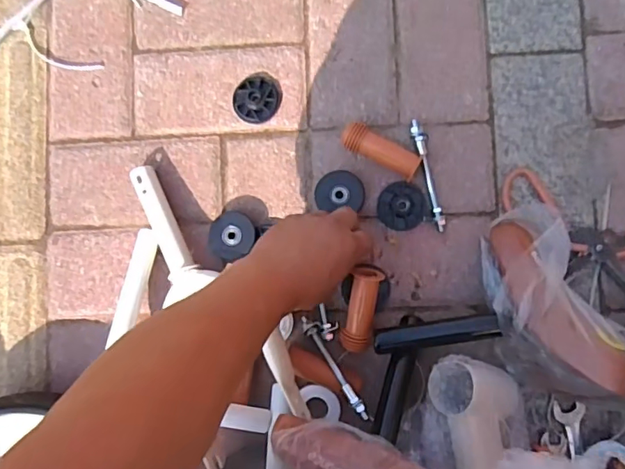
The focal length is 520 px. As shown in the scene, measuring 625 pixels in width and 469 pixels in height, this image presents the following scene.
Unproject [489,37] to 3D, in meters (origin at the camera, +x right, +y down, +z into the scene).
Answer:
(0.194, -0.216, 0.567)

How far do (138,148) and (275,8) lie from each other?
0.721ft

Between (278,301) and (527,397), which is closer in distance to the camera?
(278,301)

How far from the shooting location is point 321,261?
1.469 feet

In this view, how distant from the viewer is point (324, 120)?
569 millimetres

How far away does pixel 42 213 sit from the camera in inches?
22.41

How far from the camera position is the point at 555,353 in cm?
43.5

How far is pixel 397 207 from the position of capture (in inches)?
21.73

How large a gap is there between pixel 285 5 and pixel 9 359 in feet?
1.61

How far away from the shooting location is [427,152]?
22.10 inches

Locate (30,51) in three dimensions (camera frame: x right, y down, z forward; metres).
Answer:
(-0.318, -0.206, 0.583)

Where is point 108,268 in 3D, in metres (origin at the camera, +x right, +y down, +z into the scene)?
(-0.222, 0.037, 0.564)

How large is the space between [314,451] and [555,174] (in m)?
0.38

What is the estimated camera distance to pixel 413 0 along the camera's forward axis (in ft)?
1.89

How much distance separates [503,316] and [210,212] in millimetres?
316

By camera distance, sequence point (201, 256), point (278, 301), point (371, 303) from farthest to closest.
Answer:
point (201, 256) > point (371, 303) > point (278, 301)

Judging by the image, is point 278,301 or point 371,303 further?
point 371,303

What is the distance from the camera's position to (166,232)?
1.759ft

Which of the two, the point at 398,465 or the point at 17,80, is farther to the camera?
the point at 17,80

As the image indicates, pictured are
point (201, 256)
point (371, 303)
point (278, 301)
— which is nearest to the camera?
point (278, 301)

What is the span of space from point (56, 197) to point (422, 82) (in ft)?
1.39

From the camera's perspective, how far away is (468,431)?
18.02 inches

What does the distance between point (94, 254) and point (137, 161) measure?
0.367 ft
